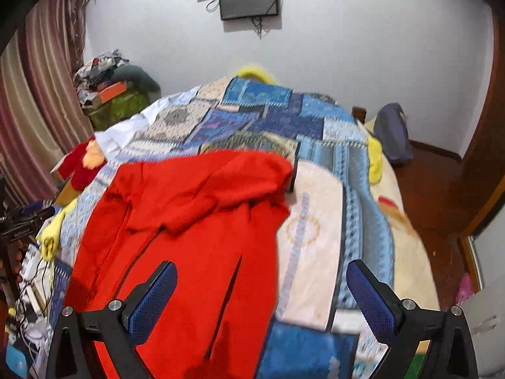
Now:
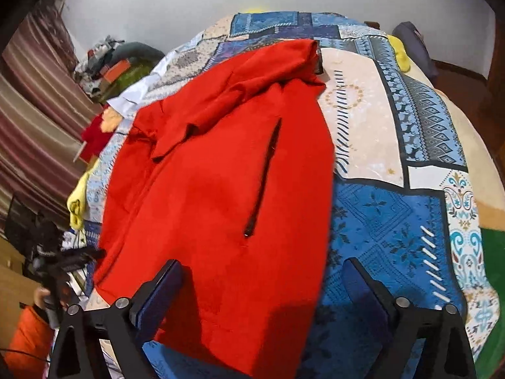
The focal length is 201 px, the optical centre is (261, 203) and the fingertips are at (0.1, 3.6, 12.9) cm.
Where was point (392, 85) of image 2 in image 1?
[349, 225]
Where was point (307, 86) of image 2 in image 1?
[274, 212]
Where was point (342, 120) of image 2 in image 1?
[293, 260]
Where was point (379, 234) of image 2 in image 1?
[294, 364]
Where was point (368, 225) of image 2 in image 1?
[287, 359]
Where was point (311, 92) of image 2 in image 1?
[275, 222]
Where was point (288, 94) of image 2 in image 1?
[253, 223]
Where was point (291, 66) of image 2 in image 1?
[262, 191]
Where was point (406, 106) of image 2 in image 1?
[353, 253]
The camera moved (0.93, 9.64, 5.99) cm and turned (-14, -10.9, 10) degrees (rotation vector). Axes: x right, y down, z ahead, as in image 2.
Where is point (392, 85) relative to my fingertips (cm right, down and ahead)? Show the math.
In image 1: (349, 225)
Lens distortion: too large to triangulate
Estimated depth ~ 19.0 cm
Right of the camera ~ 17.4 cm
Down from the camera ~ -15.7 cm
Offset = (right, down, depth) - fingertips = (17.4, -15.7, 19.0) - (0.1, 3.6, 12.9) = (17.3, -19.3, 6.1) cm
Would closing now pinch that exact spot? no
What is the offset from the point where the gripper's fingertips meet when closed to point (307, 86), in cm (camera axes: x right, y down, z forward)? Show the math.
In image 1: (274, 212)
Lens distortion: too large to triangulate
Estimated depth ~ 24.7 cm
Right of the camera ~ 6.7 cm
Down from the camera ~ -16.7 cm
Offset = (right, down, depth) - fingertips = (6.7, -16.7, 24.7) - (0.1, 3.6, 12.9) = (6.6, -20.3, 11.8) cm
Would closing now pinch that exact spot? no
